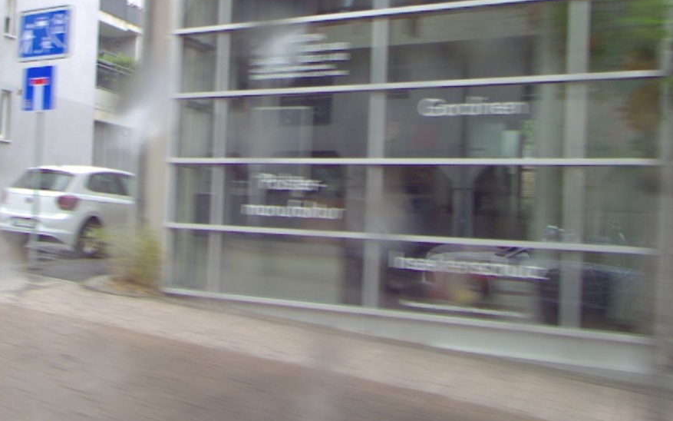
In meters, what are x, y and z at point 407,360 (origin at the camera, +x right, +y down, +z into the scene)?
(0.58, 1.25, 6.83)

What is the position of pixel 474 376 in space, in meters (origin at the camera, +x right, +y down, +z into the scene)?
(1.09, 1.30, 6.56)

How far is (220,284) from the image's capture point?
828 centimetres

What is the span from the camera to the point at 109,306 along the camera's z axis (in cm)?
769

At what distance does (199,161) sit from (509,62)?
466cm

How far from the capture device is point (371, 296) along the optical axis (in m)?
7.64

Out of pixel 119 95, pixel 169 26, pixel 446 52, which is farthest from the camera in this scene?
pixel 119 95

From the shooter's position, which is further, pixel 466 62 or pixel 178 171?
pixel 466 62

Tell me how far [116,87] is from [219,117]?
1699 cm

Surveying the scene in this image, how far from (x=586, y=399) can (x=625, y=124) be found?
390 cm

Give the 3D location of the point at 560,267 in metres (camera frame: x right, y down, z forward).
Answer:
(2.48, 0.63, 9.32)

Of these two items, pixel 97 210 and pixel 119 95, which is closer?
pixel 97 210

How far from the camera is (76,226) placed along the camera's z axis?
11.4 m

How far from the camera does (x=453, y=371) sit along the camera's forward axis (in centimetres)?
663

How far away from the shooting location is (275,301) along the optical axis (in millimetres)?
7990

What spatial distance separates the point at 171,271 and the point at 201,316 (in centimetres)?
107

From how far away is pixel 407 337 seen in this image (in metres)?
7.57

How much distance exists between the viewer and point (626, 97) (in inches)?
304

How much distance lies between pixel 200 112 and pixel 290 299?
8.14ft

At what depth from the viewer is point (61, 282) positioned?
910cm

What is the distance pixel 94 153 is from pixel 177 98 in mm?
16205

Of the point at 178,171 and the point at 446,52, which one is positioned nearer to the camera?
the point at 178,171

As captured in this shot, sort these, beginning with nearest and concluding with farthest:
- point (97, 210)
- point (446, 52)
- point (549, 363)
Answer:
1. point (549, 363)
2. point (446, 52)
3. point (97, 210)
